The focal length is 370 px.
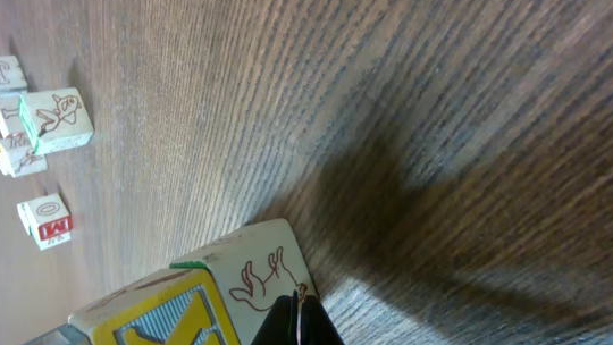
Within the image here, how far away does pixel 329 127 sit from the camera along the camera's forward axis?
0.09m

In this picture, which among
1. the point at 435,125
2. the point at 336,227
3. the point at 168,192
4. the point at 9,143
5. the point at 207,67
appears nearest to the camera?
the point at 435,125

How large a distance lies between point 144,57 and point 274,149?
0.08 meters

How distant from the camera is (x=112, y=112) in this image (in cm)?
19.5

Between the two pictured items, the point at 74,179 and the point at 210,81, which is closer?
the point at 210,81

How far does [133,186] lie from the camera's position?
0.21 meters

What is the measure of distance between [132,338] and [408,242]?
0.07 metres

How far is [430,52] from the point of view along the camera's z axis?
0.230 ft

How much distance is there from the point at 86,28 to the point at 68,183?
0.19 m

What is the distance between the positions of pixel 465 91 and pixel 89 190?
0.29 meters

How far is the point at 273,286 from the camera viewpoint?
103mm

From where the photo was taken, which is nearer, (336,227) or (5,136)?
(336,227)

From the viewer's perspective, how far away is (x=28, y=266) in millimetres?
586

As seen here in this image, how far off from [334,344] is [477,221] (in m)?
0.04

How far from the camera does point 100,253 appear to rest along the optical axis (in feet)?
1.06

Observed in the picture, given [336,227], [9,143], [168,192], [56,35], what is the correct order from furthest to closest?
[9,143], [56,35], [168,192], [336,227]

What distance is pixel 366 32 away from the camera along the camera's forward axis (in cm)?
7.8

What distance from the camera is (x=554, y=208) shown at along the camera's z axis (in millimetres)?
63

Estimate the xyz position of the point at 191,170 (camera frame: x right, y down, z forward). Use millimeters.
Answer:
(-48, -1, 152)

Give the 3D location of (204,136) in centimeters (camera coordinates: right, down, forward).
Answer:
(-3.8, -1.3, 13.6)

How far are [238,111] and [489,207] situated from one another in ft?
0.25

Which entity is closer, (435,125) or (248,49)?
(435,125)

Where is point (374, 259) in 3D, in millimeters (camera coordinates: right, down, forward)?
(17, 23, 96)
